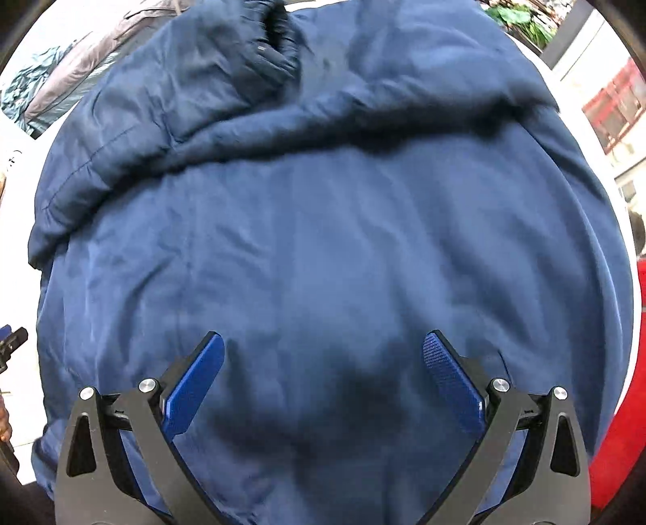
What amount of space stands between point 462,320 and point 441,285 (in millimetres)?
22

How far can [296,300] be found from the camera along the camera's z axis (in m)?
0.127

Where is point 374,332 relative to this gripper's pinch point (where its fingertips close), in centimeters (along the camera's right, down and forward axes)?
(2.5, -0.2, -1.2)

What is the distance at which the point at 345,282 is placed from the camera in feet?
0.412

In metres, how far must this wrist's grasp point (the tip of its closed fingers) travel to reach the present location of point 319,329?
0.008

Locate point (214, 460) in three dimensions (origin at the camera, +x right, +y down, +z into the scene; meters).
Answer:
(-0.065, 0.121, 0.105)

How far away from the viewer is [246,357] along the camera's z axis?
124 mm

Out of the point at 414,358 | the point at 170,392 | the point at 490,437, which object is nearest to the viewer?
the point at 490,437

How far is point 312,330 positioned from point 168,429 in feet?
0.273

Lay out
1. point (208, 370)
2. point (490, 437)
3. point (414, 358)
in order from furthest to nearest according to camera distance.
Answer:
point (414, 358), point (208, 370), point (490, 437)

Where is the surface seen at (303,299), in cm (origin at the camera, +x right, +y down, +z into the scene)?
(-1.0, 1.9, 12.7)

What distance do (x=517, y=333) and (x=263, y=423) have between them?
0.144 m

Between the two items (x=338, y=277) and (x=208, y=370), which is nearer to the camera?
(x=208, y=370)

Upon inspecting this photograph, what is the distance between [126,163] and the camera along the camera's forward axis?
17.2 cm

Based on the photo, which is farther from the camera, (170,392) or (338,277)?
(338,277)

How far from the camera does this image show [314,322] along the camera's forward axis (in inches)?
4.84

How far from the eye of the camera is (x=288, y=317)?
12.6 cm

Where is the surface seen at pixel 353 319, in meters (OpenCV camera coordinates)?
(0.016, 0.028, 0.121)

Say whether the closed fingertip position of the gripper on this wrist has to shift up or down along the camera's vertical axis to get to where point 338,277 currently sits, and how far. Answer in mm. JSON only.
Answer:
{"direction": "up", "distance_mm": 29}

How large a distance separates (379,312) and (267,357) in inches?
2.46

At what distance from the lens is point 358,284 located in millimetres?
124

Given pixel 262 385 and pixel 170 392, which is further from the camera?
pixel 262 385

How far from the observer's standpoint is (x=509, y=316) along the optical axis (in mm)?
100

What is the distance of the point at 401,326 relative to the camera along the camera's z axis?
0.116m

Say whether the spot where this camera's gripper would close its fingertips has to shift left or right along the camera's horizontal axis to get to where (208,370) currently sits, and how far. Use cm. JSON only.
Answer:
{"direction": "left", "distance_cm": 4.9}

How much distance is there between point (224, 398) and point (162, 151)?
0.206 m

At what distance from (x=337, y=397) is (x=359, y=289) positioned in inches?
2.24
